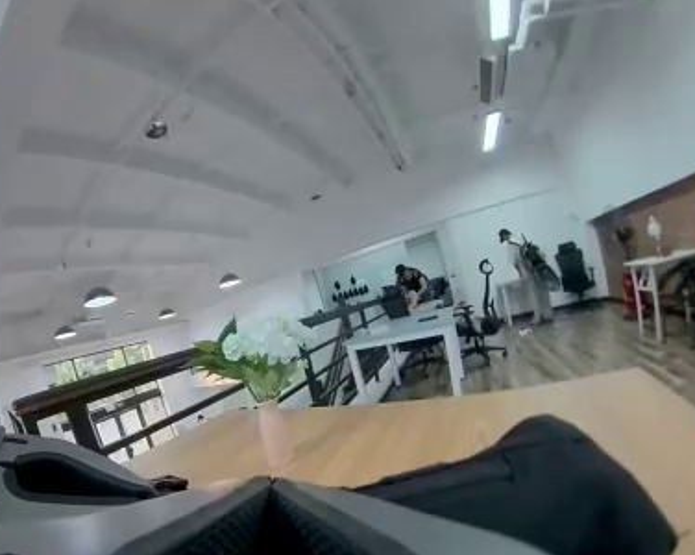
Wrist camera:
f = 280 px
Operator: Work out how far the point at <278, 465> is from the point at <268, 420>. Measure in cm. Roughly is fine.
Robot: 9 cm
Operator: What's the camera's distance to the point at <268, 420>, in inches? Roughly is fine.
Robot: 17 in
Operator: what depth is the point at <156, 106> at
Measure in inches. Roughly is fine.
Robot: 95 in
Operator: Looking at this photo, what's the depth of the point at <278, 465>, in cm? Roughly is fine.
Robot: 42 cm
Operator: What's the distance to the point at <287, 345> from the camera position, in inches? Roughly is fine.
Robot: 16 in
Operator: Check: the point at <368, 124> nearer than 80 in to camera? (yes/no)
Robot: no
